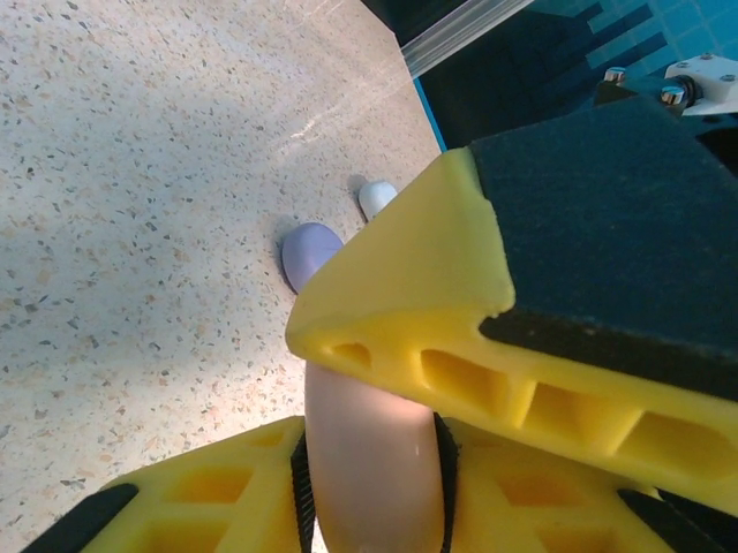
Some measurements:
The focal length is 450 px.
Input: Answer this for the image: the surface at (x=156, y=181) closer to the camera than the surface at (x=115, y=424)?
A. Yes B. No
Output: B
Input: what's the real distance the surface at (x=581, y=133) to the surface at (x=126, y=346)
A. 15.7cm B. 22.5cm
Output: A
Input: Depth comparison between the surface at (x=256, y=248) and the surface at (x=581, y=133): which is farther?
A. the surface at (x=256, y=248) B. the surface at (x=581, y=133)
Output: A
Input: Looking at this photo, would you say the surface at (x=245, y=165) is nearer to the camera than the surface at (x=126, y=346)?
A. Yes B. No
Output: B
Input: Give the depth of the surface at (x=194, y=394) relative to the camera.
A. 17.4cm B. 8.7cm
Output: A
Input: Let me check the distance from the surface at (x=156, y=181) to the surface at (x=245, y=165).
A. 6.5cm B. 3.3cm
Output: A
